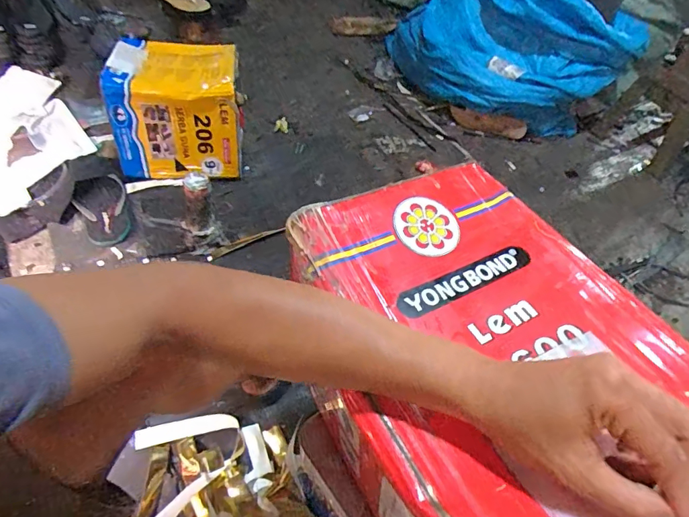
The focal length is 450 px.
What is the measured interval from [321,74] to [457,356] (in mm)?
1309

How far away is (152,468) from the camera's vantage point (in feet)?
2.28

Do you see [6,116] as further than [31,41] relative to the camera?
No

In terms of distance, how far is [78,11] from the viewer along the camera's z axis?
121.7cm

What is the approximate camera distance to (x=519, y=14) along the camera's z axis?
1.12 m

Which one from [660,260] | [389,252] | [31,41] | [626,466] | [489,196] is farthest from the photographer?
[31,41]

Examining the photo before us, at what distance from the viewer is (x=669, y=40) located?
1482 millimetres

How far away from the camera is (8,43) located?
1.18 m

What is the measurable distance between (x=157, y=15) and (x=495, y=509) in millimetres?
2033

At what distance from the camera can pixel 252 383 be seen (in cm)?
72.8

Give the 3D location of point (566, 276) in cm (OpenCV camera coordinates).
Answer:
(20.2, 1.6, 41.1)

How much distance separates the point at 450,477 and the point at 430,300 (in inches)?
5.73

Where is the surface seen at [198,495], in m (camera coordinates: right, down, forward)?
(-0.203, 0.330, 0.629)

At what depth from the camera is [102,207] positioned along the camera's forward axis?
95.8cm

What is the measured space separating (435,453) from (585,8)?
3.899ft

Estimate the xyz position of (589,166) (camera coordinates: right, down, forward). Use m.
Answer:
(0.698, -0.261, 1.288)

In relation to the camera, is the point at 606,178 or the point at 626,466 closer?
the point at 626,466

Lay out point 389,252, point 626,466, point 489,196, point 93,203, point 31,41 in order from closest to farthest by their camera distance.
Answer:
1. point 626,466
2. point 389,252
3. point 489,196
4. point 93,203
5. point 31,41

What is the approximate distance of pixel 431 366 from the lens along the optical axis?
29.8cm

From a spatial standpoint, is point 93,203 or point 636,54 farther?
point 636,54

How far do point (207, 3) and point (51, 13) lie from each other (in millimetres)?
441

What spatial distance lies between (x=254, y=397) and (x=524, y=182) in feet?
3.00

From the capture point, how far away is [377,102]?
133.9 cm
